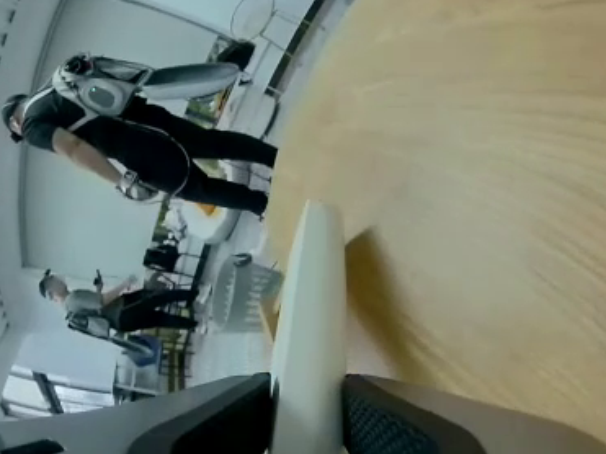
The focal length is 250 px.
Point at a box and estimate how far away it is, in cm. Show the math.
Pixel: (306, 342)
Edge pixels: (274, 353), (345, 355)
Span in the image = sqrt((345 - 274)**2 + (355 - 353)**2) = 71 px
True span ~ 3.1 cm
Distance = focal length * true span / span in the image = 250 * 3.1 / 71 = 10.9 cm
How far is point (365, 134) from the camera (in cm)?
20.0
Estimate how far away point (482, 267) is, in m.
0.10
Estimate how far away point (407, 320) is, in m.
0.13
